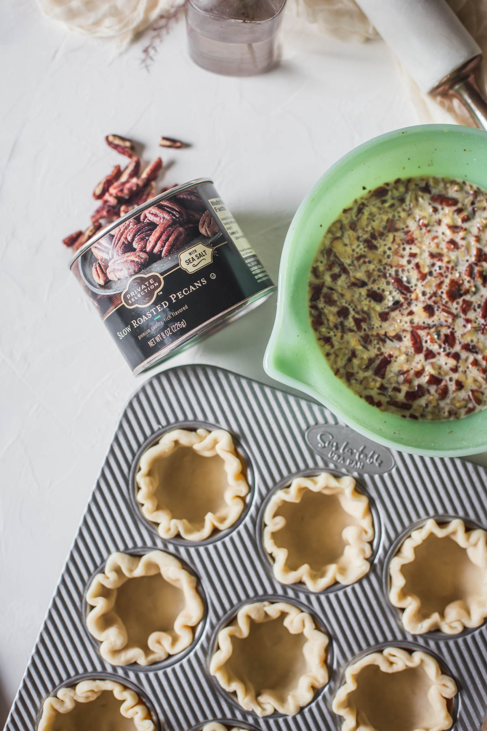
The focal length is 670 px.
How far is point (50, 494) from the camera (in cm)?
48.2
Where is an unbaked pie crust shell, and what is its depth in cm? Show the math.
Location: (306, 658)
Endpoints: (225, 626), (317, 688)
Size in pixels = sqrt((317 - 225)^2 + (688 - 626)^2) = 111 px
True size: about 7.2 cm
Distance = focal length * true size / size in pixels = 670 * 7.2 / 111 = 43.5 cm
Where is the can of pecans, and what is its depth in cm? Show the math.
Location: (170, 273)
Endpoints: (100, 314), (242, 232)
Size in pixels = sqrt((242 - 100)^2 + (314 - 232)^2) = 164 px
True size: about 9.4 cm
Distance = focal length * true size / size in pixels = 670 * 9.4 / 164 = 38.4 cm
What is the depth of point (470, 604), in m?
0.440
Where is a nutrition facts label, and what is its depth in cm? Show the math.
Location: (239, 239)
Endpoints: (213, 198), (263, 279)
Size in pixels = sqrt((263 - 213)^2 + (279 - 198)^2) = 95 px
True size: about 5.8 cm
Distance = focal length * true size / size in pixels = 670 * 5.8 / 95 = 40.9 cm
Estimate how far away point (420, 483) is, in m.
0.435
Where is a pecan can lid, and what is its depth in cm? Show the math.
Location: (135, 213)
Endpoints: (68, 264), (208, 178)
Size in pixels = sqrt((208 - 68)^2 + (264 - 178)^2) = 164 px
True size: about 9.3 cm
Distance = focal length * true size / size in pixels = 670 * 9.3 / 164 = 38.0 cm
